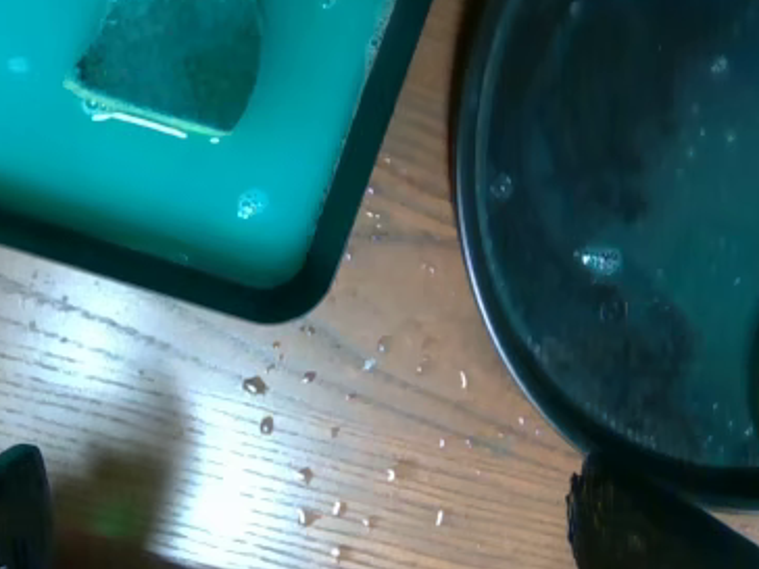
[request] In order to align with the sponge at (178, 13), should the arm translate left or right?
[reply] left
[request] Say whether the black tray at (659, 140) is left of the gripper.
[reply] no
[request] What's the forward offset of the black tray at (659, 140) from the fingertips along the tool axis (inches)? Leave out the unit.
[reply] 9.0
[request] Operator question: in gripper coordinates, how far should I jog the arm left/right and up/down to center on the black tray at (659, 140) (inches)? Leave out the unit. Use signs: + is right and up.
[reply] 6.3, -0.8
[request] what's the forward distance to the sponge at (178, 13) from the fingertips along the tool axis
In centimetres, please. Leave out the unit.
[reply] 18.3
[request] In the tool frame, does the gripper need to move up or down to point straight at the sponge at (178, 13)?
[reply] up
